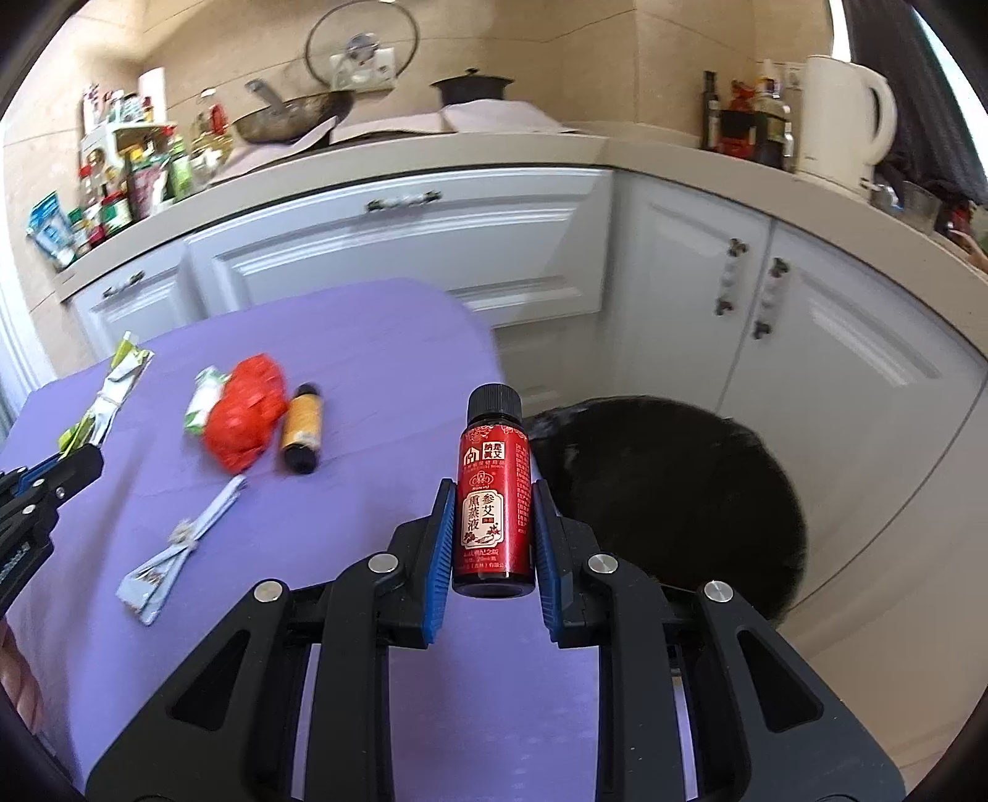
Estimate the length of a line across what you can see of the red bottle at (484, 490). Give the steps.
Actual size ≈ 2.1 cm
Endpoints: (457, 490), (530, 490)
Size in the image = 530 − 457 = 73 px
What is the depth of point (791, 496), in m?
0.249
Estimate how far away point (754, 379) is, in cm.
45.7
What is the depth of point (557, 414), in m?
0.345
